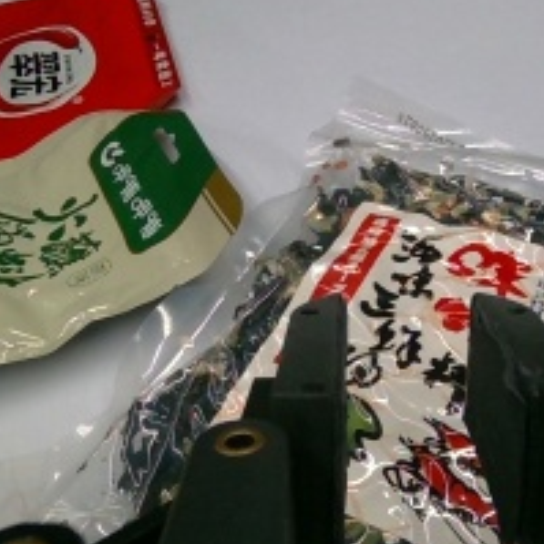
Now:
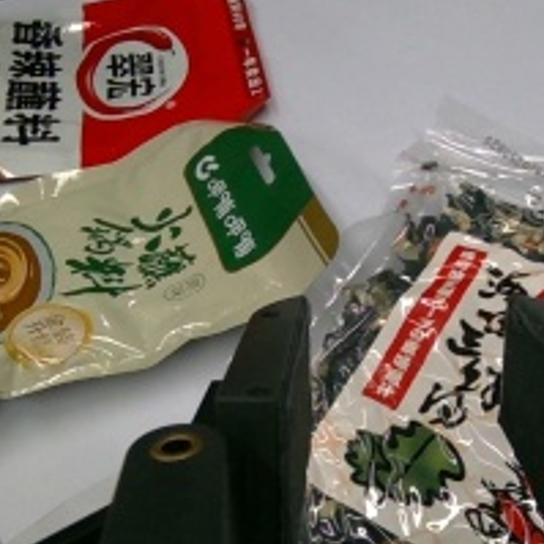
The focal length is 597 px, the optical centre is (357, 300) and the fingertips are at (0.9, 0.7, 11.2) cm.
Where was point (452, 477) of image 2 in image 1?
[368, 436]
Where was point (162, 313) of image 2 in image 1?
[65, 299]
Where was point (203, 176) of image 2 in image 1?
[108, 162]
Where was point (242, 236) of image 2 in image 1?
[149, 217]
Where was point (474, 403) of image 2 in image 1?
[389, 362]
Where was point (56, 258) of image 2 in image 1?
out of view
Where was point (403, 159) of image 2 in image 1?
[315, 138]
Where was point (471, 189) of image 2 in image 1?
[383, 162]
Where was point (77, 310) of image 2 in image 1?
out of view
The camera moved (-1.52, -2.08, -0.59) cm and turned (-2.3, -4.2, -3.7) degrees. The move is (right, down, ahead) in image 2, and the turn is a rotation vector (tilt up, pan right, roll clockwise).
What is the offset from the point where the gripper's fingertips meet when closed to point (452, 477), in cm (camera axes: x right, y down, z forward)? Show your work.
In image 1: (368, 436)
Lens distortion: small
Corrected for the turn = (368, 436) rotated by (2.3, 4.2, 3.7) degrees = (404, 413)
Shift in y = 413 - 477 = -64 px
Pixels from centre = 413 - 300 = 113 px
Depth = (focal length * move down - pixels from centre * move ahead) / shift = (597 * (-2.08) - 113 * (-0.59)) / (-64) = (-1241.76 - (-66.67)) / (-64) = -1175.09 / (-64) = 18.4 cm
Right of the camera = (x - centre x) * depth / focal length = (452 - 357) * 18.4 / 597 = 2.9 cm
Down from the camera = (y - centre y) * depth / focal length = (477 - 300) * 18.4 / 597 = 5.5 cm
From the fingertips = (right, down, depth) - fingertips = (2.9, 5.5, 18.4) - (0.9, 0.7, 11.2) = (2.0, 4.8, 7.2) cm
Between the fingers? no
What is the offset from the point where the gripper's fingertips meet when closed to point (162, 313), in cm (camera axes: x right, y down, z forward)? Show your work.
In image 1: (65, 299)
Lens distortion: small
Corrected for the turn = (65, 299) rotated by (2.3, 4.2, 3.7) degrees = (118, 259)
Shift in y = 259 - 313 = -54 px
Pixels from centre = 259 - 300 = -41 px
Depth = (focal length * move down - pixels from centre * move ahead) / shift = (597 * (-2.08) - (-41) * (-0.59)) / (-54) = (-1241.76 - 24.19) / (-54) = -1265.95 / (-54) = 23.4 cm
Right of the camera = (x - centre x) * depth / focal length = (162 - 357) * 23.4 / 597 = -7.6 cm
Down from the camera = (y - centre y) * depth / focal length = (313 - 300) * 23.4 / 597 = 0.5 cm
From the fingertips = (right, down, depth) - fingertips = (-7.6, 0.5, 23.4) - (0.9, 0.7, 11.2) = (-8.5, -0.2, 12.2) cm
Between the fingers? no
